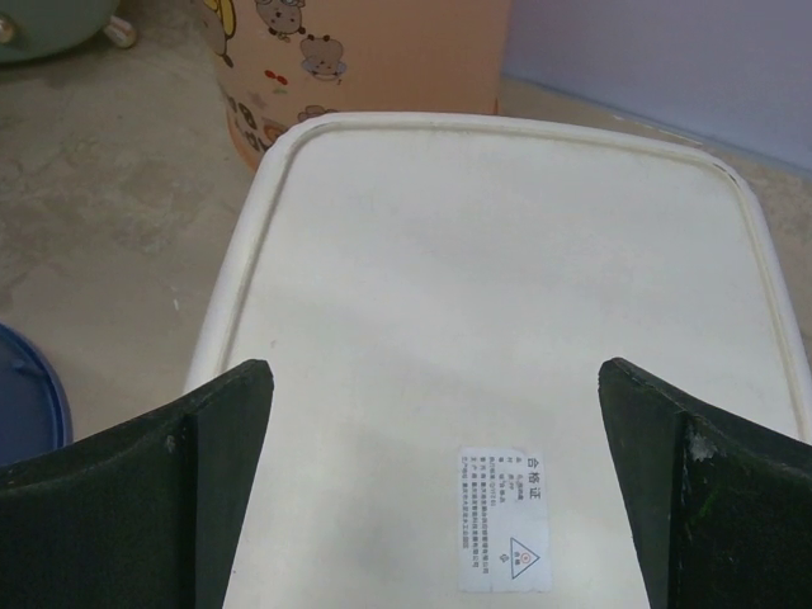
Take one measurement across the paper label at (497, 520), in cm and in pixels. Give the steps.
True span ≈ 3.0 cm
Opposite edges: (461, 520), (547, 520)
Span in pixels = 547 - 461 = 86 px
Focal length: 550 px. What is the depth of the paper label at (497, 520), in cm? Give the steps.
Depth = focal length × true span / span in pixels = 550 × 3.0 / 86 = 19.2 cm
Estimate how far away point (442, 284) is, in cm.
22.2
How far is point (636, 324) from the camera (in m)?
0.220
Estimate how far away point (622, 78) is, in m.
0.505
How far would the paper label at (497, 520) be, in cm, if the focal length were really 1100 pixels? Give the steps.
Depth = focal length × true span / span in pixels = 1100 × 3.0 / 86 = 38.4 cm
